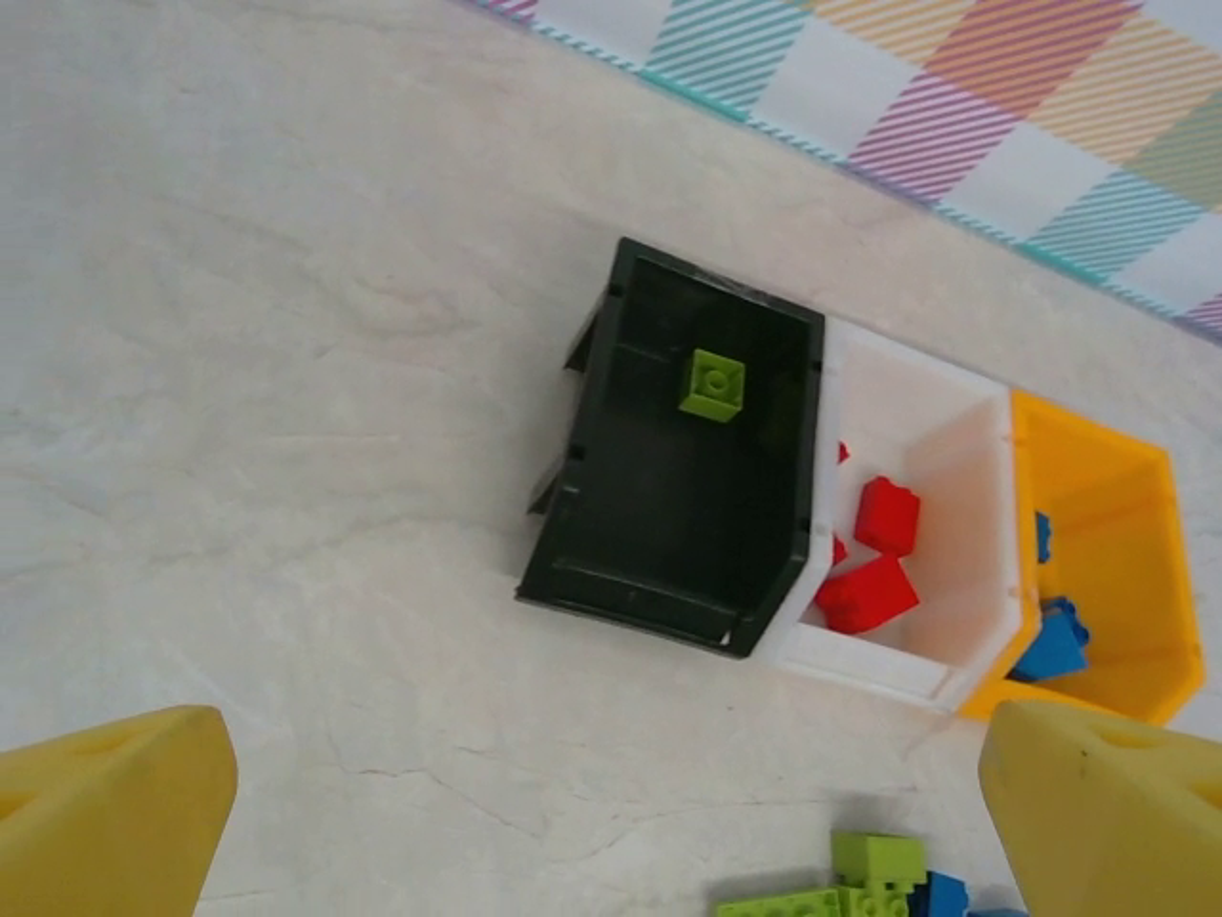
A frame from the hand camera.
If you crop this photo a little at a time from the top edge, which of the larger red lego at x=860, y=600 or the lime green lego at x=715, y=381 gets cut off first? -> the lime green lego
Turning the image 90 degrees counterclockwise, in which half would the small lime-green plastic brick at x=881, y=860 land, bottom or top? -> top
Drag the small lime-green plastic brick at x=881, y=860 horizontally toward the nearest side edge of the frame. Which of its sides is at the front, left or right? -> right
